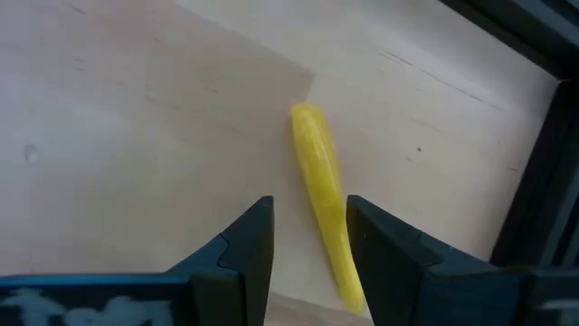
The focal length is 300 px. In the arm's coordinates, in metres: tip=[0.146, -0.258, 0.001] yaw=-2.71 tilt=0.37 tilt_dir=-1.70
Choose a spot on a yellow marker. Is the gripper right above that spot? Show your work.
Yellow marker: at (312, 135)
Spot straight below the gripper: (299, 198)
Offset right in the picture ≈ 0.003 m
Offset up in the picture ≈ 0.028 m
Picture right, in the arm's axes = (cos(yaw), sin(yaw)) = (cos(-2.71), sin(-2.71)) = (-0.908, -0.418)
Picture up, in the arm's axes = (-sin(yaw), cos(yaw)) = (0.418, -0.908)
Move = offset right × picture right + offset up × picture up = 0.003 × (-0.908, -0.418) + 0.028 × (0.418, -0.908) = (0.009, -0.027) m
New position = tip + move = (0.146, -0.258) + (0.009, -0.027) = (0.155, -0.285) m
Length of the move = √(0.009² + (-0.027)²) = 0.028 m
Lined up (within 0.02 m)? 0.028 ≥ 0.02, so no
